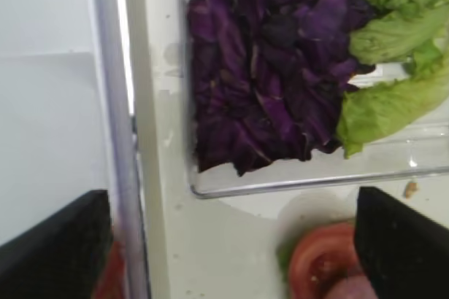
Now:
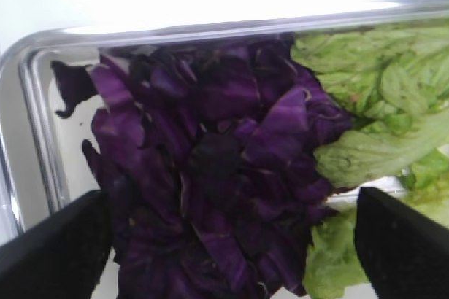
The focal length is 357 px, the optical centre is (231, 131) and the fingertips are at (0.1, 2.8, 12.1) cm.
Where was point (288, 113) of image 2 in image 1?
out of view
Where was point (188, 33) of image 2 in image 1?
out of view
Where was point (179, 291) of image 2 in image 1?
[242, 140]
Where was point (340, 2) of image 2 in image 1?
out of view
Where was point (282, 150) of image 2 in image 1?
[327, 29]
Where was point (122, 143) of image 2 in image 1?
[212, 19]
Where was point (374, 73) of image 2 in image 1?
out of view
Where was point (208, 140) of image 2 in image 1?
[275, 18]
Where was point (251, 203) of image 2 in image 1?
[301, 71]
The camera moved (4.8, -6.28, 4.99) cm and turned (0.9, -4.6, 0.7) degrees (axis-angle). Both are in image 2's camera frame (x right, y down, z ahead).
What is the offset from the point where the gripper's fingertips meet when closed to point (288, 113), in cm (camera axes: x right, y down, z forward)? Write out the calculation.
In image 1: out of view, so can't triangulate
Depth: about 14.4 cm
Right of the camera = (x - centre x) * depth / focal length = (288 - 231) * 14.4 / 357 = 2.3 cm
Down from the camera = (y - centre y) * depth / focal length = (113 - 131) * 14.4 / 357 = -0.7 cm
Offset = (right, down, depth) - fingertips = (2.3, -0.7, 14.4) - (0.1, 2.8, 12.1) = (2.2, -3.5, 2.3) cm
Would the fingertips close on that exact spot? no
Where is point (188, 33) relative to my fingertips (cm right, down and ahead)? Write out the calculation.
In image 1: out of view, so can't triangulate
Depth: about 12.2 cm
Right of the camera = (x - centre x) * depth / focal length = (188 - 231) * 12.2 / 357 = -1.5 cm
Down from the camera = (y - centre y) * depth / focal length = (33 - 131) * 12.2 / 357 = -3.3 cm
Offset = (right, down, depth) - fingertips = (-1.5, -3.3, 12.2) - (0.1, 2.8, 12.1) = (-1.6, -6.1, 0.1) cm
Would the fingertips close on that exact spot? no
